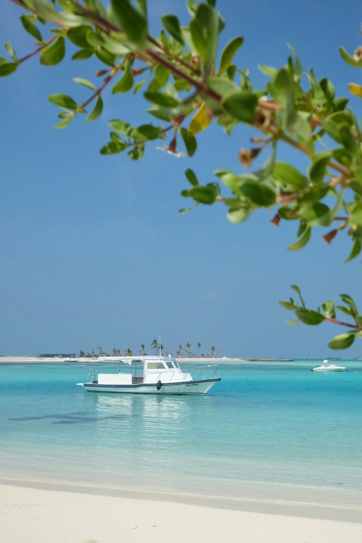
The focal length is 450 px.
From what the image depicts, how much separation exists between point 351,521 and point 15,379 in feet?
187

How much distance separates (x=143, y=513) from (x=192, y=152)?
9.58 meters

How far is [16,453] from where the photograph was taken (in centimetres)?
1588

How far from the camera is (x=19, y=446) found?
674 inches

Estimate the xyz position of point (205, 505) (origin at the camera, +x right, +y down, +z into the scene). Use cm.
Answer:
(54, 520, 1007)

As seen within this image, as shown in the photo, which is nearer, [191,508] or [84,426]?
[191,508]

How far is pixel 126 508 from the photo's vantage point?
31.1 ft

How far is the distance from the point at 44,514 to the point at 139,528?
1.95 m

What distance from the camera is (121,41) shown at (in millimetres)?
693

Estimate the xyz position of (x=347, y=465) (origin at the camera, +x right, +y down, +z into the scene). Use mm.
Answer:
(5374, 6263, 14633)

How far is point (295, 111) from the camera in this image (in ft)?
2.18

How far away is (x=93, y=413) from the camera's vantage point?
2583 cm

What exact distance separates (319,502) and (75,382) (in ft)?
150

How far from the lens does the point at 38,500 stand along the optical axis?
984 cm

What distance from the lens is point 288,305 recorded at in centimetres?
127

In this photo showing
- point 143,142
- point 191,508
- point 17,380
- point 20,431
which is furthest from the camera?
point 17,380

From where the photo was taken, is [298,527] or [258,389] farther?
[258,389]

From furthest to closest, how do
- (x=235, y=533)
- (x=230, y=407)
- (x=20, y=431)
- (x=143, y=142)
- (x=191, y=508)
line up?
(x=230, y=407), (x=20, y=431), (x=191, y=508), (x=235, y=533), (x=143, y=142)

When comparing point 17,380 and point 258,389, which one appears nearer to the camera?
point 258,389

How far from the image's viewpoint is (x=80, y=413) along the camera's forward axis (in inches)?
1020

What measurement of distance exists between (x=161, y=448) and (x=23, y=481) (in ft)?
19.4

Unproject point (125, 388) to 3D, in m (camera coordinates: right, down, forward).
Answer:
(-4.10, 8.64, 33.41)

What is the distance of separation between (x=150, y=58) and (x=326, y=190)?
392 millimetres
